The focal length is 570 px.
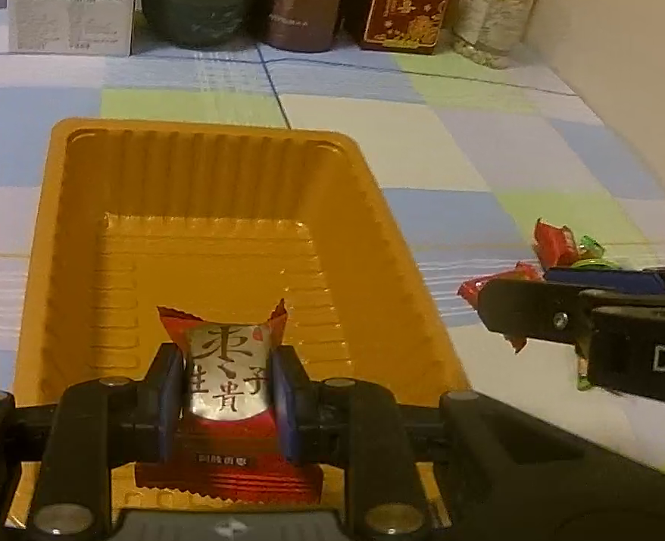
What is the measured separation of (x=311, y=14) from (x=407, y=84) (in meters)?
0.134

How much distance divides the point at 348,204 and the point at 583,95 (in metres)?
0.540

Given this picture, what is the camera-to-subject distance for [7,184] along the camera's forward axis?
1.199 ft

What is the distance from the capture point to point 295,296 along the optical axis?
0.372 metres

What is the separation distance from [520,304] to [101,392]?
128 mm

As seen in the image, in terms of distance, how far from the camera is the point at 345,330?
1.177 ft

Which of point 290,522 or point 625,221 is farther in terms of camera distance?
point 625,221

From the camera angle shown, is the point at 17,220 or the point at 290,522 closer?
the point at 290,522

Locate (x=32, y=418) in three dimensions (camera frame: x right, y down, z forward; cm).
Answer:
(-5.3, 2.8, 9.0)

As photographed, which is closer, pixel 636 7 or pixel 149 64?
pixel 149 64

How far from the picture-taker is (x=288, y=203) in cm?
41.0

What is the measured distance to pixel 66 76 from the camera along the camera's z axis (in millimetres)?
475

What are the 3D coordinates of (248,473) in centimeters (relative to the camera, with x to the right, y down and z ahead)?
(-1.9, 4.9, 12.9)

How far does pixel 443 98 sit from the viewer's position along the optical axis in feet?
2.034

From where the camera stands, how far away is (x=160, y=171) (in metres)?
0.366

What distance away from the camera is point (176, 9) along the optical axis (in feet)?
1.743

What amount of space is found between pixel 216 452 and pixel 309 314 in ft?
0.785
